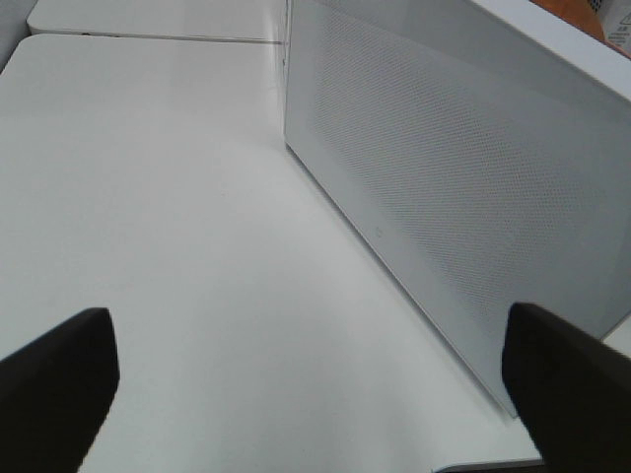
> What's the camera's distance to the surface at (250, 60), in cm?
65.5 centimetres.
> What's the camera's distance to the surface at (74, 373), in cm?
10.0 centimetres.
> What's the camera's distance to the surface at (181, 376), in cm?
36.6 centimetres.
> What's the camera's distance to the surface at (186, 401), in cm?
35.4 centimetres.
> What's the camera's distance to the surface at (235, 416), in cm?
35.0 centimetres.
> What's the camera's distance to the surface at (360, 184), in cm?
43.2 centimetres.
